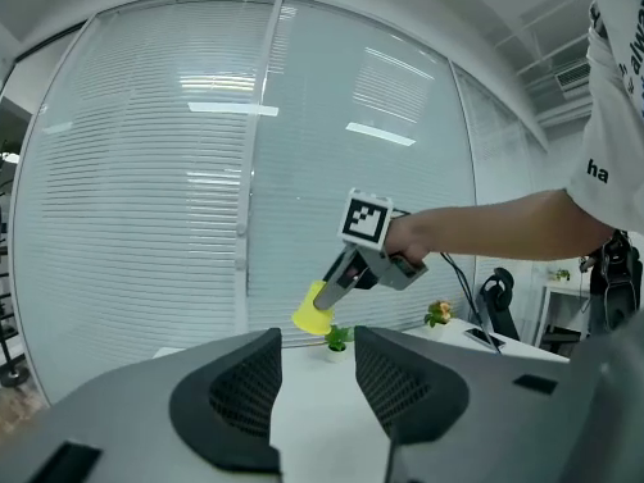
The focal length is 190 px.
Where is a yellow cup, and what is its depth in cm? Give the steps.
Location: (312, 310)
Edge pixels: (303, 300), (332, 318)
Size in the image = √((332 − 303)² + (318 − 300)²) = 34 px
Real size ≈ 5.8 cm
Distance = focal length × real size ÷ size in the image = 190 × 5.8 ÷ 34 = 32.4 cm
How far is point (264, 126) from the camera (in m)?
0.57
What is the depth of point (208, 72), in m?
0.52
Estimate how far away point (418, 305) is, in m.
0.72
